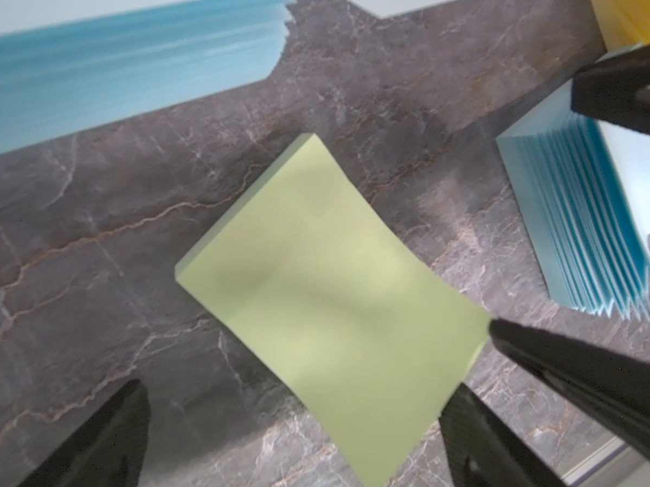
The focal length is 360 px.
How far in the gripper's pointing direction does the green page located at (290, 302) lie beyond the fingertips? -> Roughly 1.3 centimetres
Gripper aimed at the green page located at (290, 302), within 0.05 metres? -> Yes
